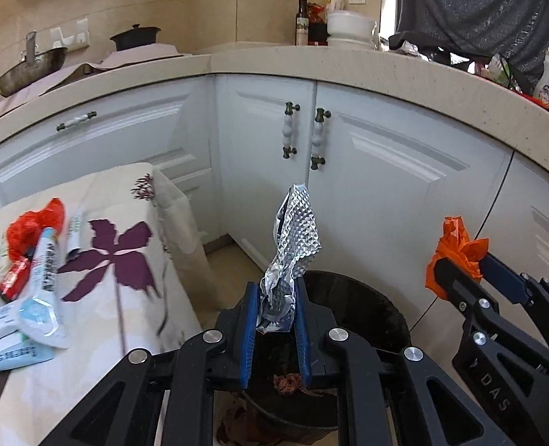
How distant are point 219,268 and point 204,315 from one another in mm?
300

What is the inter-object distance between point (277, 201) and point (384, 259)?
1.028ft

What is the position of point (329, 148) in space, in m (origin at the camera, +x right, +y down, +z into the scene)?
(0.102, -0.138, 0.432)

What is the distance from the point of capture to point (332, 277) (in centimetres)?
41.5

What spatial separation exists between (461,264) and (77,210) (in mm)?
403

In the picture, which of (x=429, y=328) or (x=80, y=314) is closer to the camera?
(x=80, y=314)

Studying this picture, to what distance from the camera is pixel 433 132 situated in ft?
0.874

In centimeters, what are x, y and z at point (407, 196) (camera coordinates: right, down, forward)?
(20.7, -4.2, 34.2)

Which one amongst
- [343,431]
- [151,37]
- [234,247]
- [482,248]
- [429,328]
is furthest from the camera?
[234,247]

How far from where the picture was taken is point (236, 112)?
24.72 inches

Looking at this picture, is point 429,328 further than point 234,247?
No

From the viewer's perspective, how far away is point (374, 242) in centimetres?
43.0

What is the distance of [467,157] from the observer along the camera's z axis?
239mm

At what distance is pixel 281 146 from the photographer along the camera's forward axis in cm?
53.6

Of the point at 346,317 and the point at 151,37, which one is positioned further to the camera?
the point at 151,37

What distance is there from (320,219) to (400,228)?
0.190 meters

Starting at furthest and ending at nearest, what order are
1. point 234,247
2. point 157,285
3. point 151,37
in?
point 234,247 → point 151,37 → point 157,285

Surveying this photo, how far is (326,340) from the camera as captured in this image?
0.245 ft

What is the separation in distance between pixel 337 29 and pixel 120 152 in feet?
2.630

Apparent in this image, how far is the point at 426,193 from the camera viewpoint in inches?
12.28

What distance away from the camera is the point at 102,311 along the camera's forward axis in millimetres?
144

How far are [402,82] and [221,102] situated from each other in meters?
0.558

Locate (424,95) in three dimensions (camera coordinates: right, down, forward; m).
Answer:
(0.185, -0.159, 0.233)
